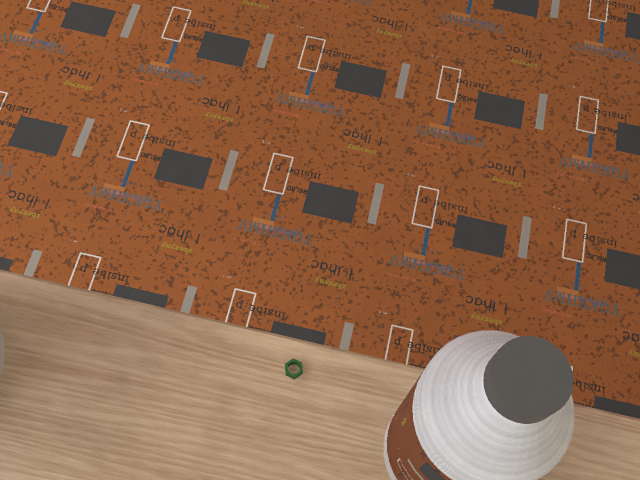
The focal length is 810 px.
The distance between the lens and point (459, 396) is 32.2 cm.
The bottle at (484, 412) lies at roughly 31.3 cm from the camera.
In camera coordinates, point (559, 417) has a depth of 32.2 cm.
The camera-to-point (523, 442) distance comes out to 31.5 cm.
